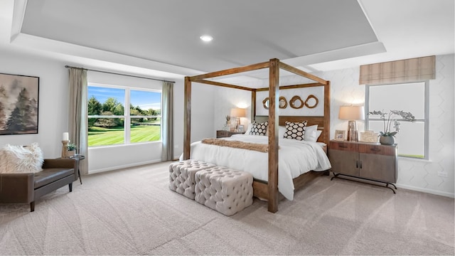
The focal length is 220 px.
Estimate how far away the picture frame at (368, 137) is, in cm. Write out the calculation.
Endpoints: (359, 136), (378, 136)
Real size ≈ 36.0 cm
Size in pixels = 378 − 359 = 19 px
Depth = focal length × real size ÷ size in pixels = 220 × 36.0 ÷ 19 = 416.8 cm
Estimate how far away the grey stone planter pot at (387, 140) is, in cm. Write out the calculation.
Endpoints: (379, 140), (394, 140)
Real size ≈ 28.2 cm
Size in pixels = 394 − 379 = 15 px
Depth = focal length × real size ÷ size in pixels = 220 × 28.2 ÷ 15 = 413.6 cm
